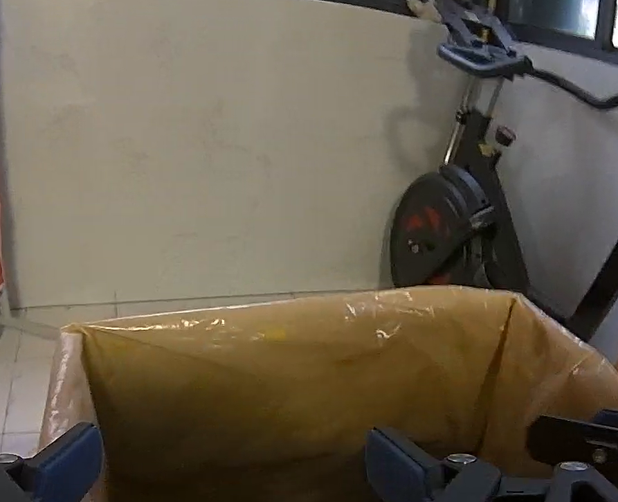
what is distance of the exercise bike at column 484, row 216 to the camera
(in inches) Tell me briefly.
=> The exercise bike at column 484, row 216 appears at a camera distance of 52.9 in.
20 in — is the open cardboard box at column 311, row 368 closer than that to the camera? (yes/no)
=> Yes.
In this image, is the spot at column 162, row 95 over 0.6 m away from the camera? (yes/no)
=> Yes.
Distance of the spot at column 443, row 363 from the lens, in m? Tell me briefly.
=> The range from the camera to the spot at column 443, row 363 is 0.329 m.
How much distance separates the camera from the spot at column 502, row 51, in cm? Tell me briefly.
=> The range from the camera to the spot at column 502, row 51 is 124.3 cm.
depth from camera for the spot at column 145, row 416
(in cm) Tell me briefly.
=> The camera is separated from the spot at column 145, row 416 by 26.4 cm.
